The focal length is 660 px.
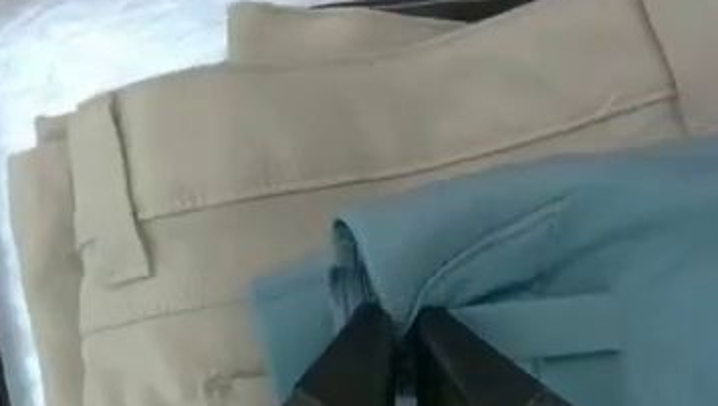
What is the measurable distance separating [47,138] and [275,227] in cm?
10.3

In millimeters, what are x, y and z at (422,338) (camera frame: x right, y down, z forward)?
(9, 19, 92)

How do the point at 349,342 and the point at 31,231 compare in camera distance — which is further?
the point at 31,231

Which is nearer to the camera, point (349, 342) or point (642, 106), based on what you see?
point (349, 342)

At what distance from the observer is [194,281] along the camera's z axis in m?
0.199

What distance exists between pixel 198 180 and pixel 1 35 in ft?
0.417

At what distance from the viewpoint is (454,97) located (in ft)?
0.706

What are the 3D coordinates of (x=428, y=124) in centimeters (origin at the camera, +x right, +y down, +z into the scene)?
(2.2, -2.5, 21.4)

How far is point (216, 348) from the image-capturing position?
0.630ft

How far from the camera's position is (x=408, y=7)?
0.808 feet

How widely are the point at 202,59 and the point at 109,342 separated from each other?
11.7 centimetres

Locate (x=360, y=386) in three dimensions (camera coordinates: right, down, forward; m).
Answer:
(0.000, 0.021, 0.074)

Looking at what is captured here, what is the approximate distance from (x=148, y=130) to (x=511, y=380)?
16.8 centimetres

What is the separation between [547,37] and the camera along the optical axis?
217 mm

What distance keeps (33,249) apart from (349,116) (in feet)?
0.398

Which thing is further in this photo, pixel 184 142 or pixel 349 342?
pixel 184 142

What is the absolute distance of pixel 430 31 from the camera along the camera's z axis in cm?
23.1

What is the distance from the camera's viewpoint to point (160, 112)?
0.703ft

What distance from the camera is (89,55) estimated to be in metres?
0.260

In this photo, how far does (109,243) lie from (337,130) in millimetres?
81

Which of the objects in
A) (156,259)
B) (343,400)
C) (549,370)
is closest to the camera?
(343,400)

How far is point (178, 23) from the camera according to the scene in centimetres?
26.2

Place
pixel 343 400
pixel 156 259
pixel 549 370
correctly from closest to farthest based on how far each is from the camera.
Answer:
pixel 343 400 < pixel 549 370 < pixel 156 259
